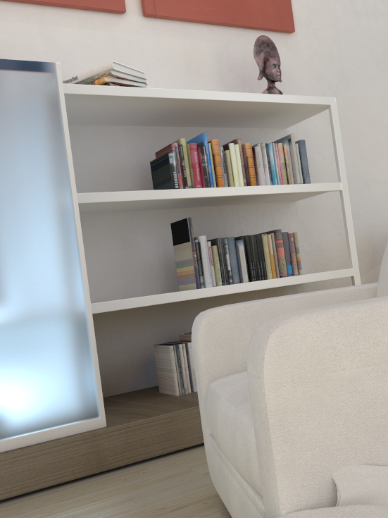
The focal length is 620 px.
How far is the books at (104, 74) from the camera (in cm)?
295.7
